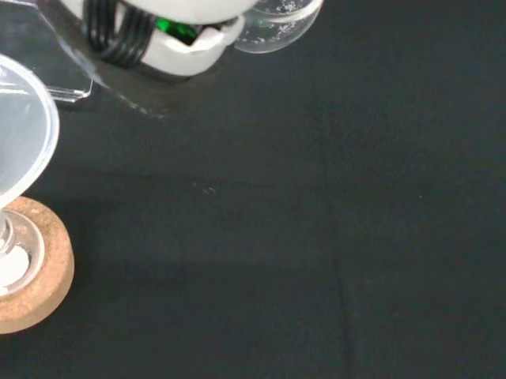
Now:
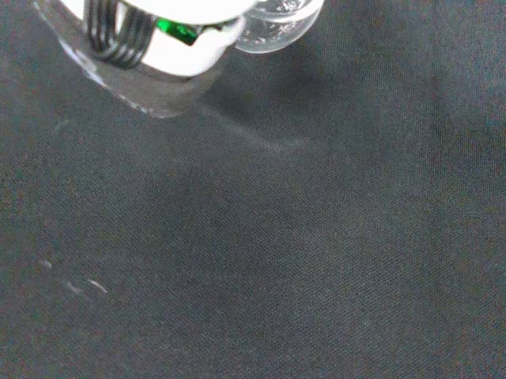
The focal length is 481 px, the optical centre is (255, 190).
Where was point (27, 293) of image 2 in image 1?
[191, 191]
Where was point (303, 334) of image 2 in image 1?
[286, 198]
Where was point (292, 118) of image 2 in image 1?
[269, 126]
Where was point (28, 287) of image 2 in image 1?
[191, 189]
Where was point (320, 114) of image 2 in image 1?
[279, 124]
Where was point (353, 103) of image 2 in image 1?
[291, 119]
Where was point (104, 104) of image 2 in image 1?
[200, 127]
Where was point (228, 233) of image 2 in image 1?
[254, 168]
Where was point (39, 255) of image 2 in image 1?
[191, 179]
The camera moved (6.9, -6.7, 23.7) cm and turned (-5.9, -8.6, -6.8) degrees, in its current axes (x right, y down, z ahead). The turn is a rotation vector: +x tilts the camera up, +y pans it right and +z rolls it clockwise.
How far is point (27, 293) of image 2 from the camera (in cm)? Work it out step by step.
Match in image 1: (191, 191)
Lens distortion: small
Corrected for the turn = (191, 191) rotated by (5.9, 8.6, 6.8) degrees = (267, 138)
Shift in x = 267 − 27 = 240 px
Pixels from centre = 267 − 255 = 12 px
Depth = (focal length × move right − pixels from centre × move ahead) / shift = (481 × 6.9 − 12 × 23.7) / 240 = (3318.9 − 284.4) / 240 = 3034.5 / 240 = 12.6 cm
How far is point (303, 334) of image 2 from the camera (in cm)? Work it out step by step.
Match in image 1: (286, 198)
Lens distortion: small
Corrected for the turn = (286, 198) rotated by (5.9, 8.6, 6.8) degrees = (362, 156)
Shift in y = 156 − 334 = -178 px
Pixels from centre = 156 − 190 = -34 px
Depth = (focal length × move down − pixels from centre × move ahead) / shift = (481 × (-6.7) − (-34) × 23.7) / (-178) = (-3222.7 − (-805.8)) / (-178) = -2416.9 / (-178) = 13.6 cm
